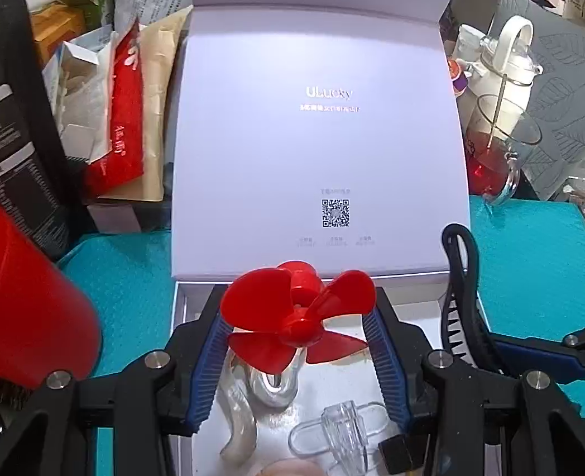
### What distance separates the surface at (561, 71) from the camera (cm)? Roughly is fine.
49 cm

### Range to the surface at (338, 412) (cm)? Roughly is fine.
23 cm

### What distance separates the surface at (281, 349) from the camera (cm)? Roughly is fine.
11 cm

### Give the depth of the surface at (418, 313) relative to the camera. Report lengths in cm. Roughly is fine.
28 cm

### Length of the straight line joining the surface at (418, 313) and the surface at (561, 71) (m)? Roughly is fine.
0.64 m

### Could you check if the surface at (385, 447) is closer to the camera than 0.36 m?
yes

